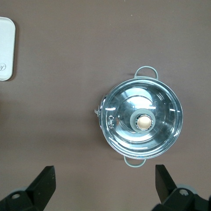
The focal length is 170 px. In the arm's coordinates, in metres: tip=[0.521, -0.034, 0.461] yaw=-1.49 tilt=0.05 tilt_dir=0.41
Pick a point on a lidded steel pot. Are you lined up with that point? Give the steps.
Lidded steel pot: at (142, 121)
Going straight down, the gripper lands at: (114, 118)
Gap right in the image ≈ 0.075 m
Gap up in the image ≈ 0.000 m
Image right, in the arm's axes = (cos(yaw), sin(yaw)) = (cos(-1.49), sin(-1.49)) = (0.081, -0.997)
Image up, in the arm's axes = (-sin(yaw), cos(yaw)) = (0.997, 0.081)
Move = gap right × image right + gap up × image up = 0.075 × (0.081, -0.997) + 0.000 × (0.997, 0.081) = (0.006, -0.075) m
Target = tip + move = (0.521, -0.034) + (0.006, -0.075) = (0.527, -0.109) m
Distance to move = √(0.006² + (-0.075)²) = 0.075 m
Lined up (within 0.02 m)? 0.075 ≥ 0.02, so no
